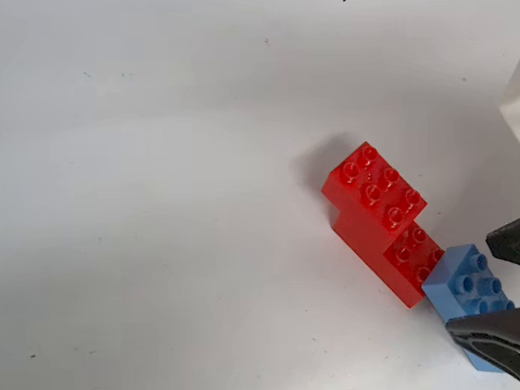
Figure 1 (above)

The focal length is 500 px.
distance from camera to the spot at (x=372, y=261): 27.6 cm.
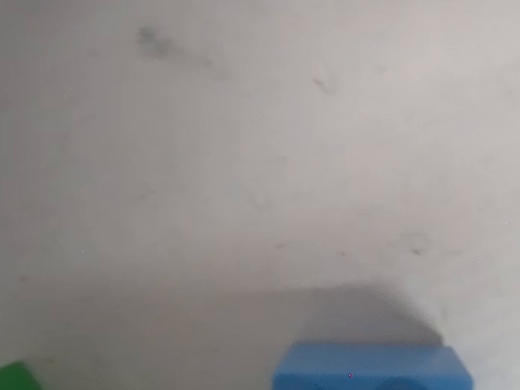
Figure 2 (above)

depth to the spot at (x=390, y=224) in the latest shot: 8.9 cm.
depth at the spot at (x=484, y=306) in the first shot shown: 24.4 cm.
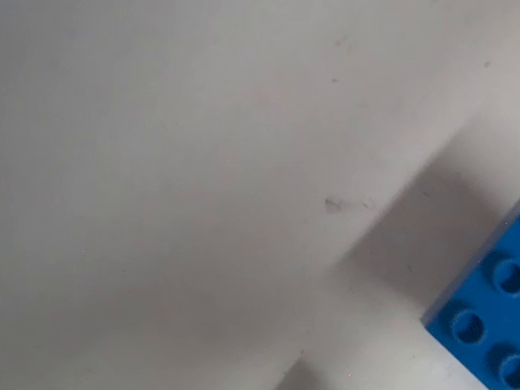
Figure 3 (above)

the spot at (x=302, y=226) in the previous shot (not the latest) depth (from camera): 9.2 cm.
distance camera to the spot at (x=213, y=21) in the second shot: 9.7 cm.
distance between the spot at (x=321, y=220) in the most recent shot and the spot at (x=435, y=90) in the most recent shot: 5.7 cm.
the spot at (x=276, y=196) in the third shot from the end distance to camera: 29.5 cm.
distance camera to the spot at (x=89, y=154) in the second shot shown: 10.0 cm.
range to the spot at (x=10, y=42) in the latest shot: 20.5 cm.
